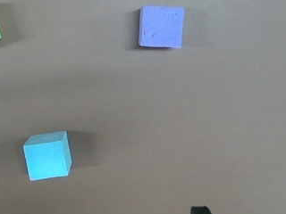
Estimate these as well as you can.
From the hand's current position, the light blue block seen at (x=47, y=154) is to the left.
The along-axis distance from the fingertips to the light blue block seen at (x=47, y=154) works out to 14.2 inches.
